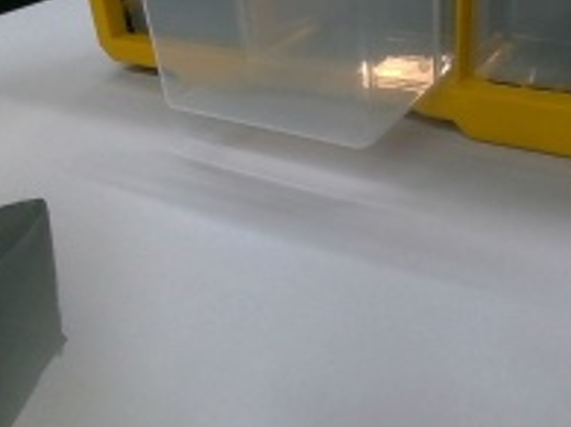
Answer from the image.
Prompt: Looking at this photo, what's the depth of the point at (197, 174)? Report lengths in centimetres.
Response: 30.1 centimetres

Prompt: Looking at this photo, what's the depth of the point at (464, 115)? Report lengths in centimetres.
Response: 29.8 centimetres

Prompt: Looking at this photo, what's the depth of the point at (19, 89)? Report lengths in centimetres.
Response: 43.1 centimetres

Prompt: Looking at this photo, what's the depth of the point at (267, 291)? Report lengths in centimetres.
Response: 22.3 centimetres

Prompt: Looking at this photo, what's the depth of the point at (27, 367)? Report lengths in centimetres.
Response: 8.3 centimetres

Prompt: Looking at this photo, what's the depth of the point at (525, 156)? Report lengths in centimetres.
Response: 28.4 centimetres

